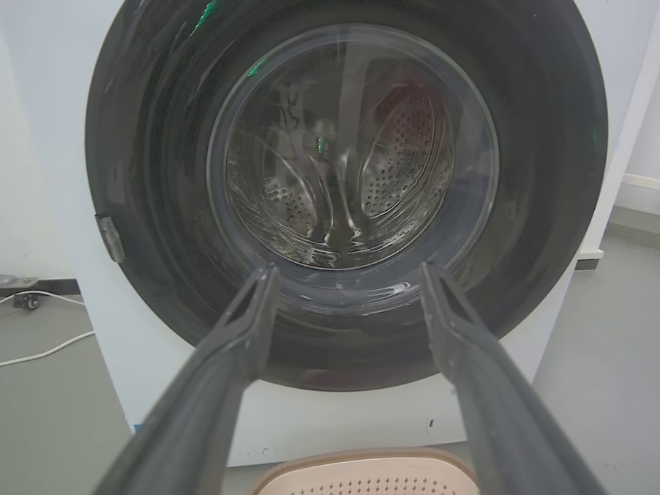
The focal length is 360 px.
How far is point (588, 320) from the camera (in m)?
1.001
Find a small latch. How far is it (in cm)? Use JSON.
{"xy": [111, 238], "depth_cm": 33.8}
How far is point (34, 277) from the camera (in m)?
0.979
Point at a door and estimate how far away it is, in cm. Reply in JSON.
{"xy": [535, 181], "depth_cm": 36.7}
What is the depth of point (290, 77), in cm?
35.2
